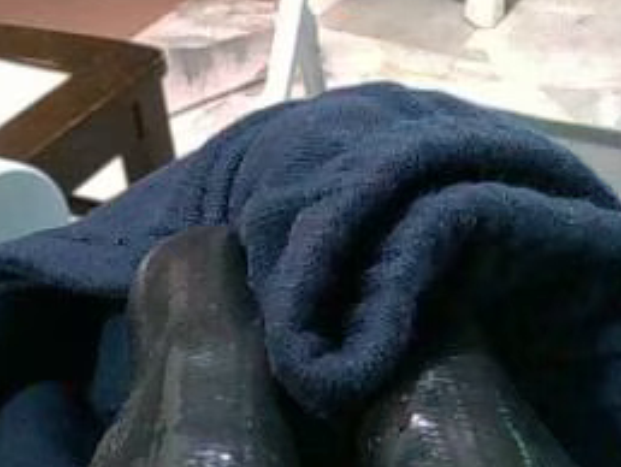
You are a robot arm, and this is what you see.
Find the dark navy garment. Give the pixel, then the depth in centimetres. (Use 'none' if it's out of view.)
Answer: [468, 227], 7.6 cm
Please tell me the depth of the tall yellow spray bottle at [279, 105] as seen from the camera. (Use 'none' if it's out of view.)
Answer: none
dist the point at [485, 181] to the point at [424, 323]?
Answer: around 1.7 cm
